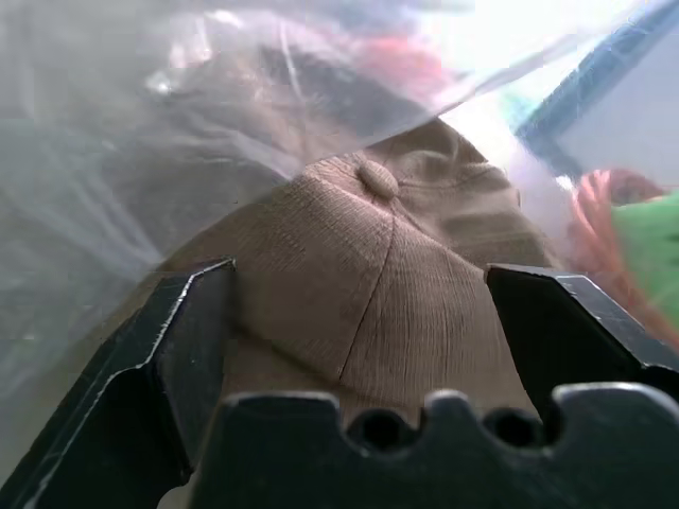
Prompt: What's the depth of the beige cap seen at (371, 256) in this frame? Answer in a sentence.
Response: The depth is 4 inches.

Prompt: What's the depth of point (643, 332) in this frame? Answer in a sentence.
Response: The depth is 3 inches.

Prompt: What's the depth of point (538, 360) in this frame? Answer in a sentence.
Response: The depth is 3 inches.

